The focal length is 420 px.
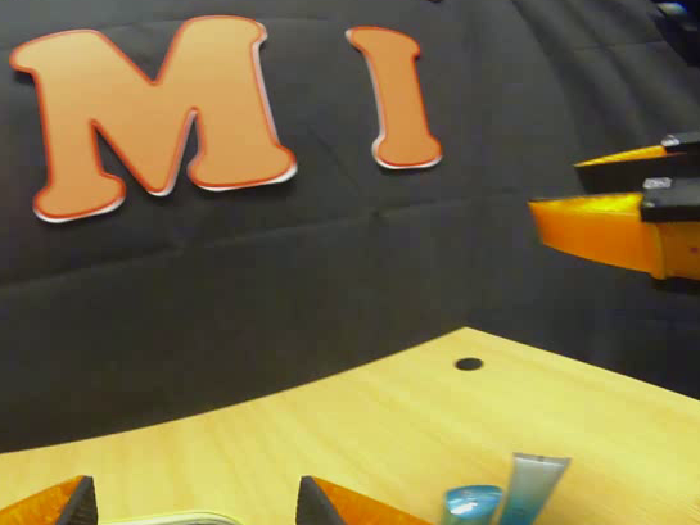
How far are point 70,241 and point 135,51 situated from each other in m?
0.340

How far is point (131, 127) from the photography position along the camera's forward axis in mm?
486

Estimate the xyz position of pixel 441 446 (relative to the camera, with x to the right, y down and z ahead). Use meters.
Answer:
(0.145, 0.270, 0.508)

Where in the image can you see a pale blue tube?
(532, 489)

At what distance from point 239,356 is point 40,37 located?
0.667m

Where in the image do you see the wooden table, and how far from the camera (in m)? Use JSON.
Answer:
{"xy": [272, 440], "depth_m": 0.551}

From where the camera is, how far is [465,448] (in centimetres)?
49.5

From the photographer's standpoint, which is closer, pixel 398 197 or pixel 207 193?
pixel 207 193

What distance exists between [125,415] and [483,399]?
0.598 m

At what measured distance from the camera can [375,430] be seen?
1.851 feet

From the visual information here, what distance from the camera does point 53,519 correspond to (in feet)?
0.235

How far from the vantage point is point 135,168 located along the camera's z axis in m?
0.497

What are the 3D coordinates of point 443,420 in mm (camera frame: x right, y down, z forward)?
(159, 256, 574)

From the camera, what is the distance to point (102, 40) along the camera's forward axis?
1.450 feet

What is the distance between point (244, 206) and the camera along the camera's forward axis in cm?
60.2

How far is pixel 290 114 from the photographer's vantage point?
0.617 meters

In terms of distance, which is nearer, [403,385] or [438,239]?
[403,385]

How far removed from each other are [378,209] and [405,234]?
3.18 inches

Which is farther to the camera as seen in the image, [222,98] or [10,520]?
[222,98]
